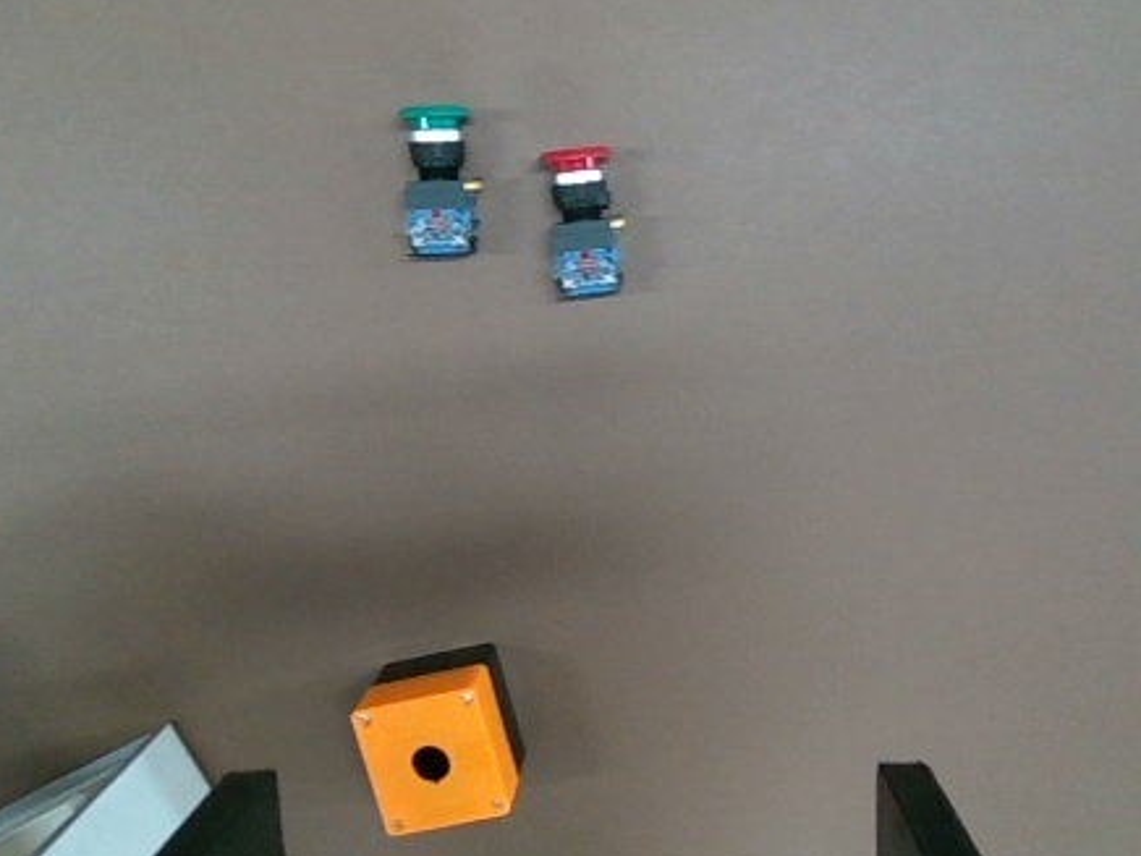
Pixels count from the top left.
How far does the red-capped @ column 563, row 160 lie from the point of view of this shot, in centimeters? It's about 53.1 cm away.
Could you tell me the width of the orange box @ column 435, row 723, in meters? Best guess: 0.086 m.
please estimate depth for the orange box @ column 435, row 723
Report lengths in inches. 21.9 in from the camera.
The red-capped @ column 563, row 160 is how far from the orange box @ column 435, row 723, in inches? ~12.3 in
